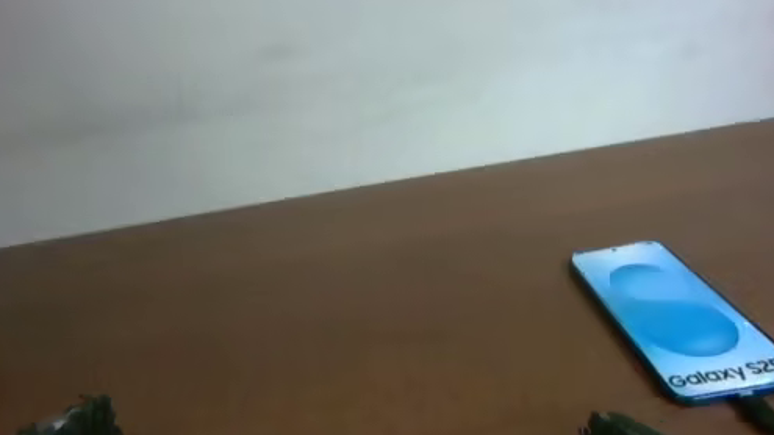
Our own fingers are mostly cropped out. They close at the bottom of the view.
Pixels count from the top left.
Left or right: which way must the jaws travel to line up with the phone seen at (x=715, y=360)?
right
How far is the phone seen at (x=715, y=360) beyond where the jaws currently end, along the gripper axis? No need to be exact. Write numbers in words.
seventeen centimetres
